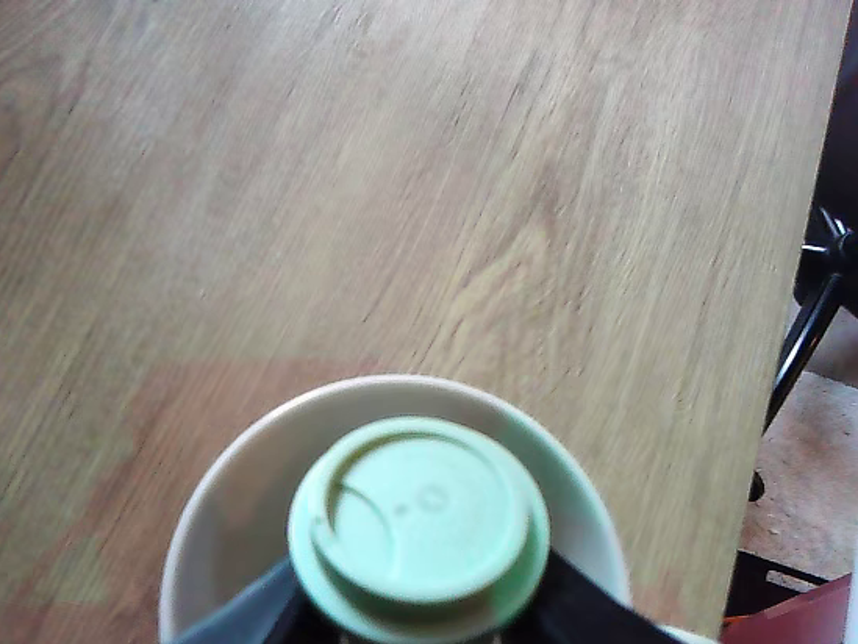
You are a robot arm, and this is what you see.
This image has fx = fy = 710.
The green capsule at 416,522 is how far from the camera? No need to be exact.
9 cm
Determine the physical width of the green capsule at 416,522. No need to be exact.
3 cm
